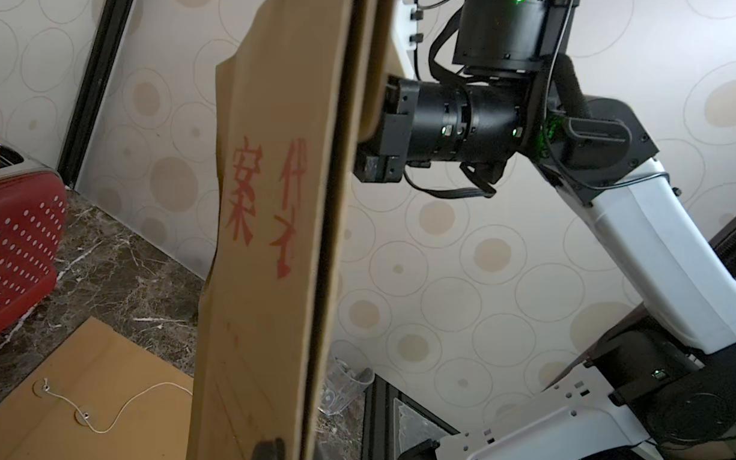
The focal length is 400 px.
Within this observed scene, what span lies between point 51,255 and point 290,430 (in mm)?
547

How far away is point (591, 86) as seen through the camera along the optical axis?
672 millimetres

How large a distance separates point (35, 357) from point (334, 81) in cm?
55.1

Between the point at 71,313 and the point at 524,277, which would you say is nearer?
the point at 71,313

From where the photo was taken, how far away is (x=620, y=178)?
0.35 metres

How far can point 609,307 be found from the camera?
76.9cm

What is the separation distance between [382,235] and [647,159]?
44.7cm

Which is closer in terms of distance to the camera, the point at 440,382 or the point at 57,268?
the point at 57,268

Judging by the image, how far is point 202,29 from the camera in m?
0.66

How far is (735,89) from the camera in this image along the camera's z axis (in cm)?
66.6

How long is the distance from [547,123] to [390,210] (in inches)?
16.76

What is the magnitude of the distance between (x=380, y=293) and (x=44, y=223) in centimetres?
56.0

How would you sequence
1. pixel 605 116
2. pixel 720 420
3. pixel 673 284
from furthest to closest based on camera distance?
pixel 720 420
pixel 673 284
pixel 605 116

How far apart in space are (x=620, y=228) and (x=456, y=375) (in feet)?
1.75

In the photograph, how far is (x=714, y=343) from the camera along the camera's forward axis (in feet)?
1.33

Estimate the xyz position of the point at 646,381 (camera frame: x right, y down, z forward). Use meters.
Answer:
(0.243, 0.128, 0.424)

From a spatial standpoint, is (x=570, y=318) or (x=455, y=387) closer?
(x=570, y=318)

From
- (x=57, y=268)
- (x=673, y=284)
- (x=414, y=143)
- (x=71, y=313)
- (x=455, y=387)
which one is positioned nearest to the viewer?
(x=414, y=143)

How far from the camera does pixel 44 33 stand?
21.13 inches

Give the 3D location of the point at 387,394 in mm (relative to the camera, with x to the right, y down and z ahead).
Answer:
(28, 297, 802)

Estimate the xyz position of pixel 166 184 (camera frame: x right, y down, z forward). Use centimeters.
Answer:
(-40.5, -8.7, 74.5)

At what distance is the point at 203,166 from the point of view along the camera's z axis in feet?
2.40

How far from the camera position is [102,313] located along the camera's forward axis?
20.39 inches
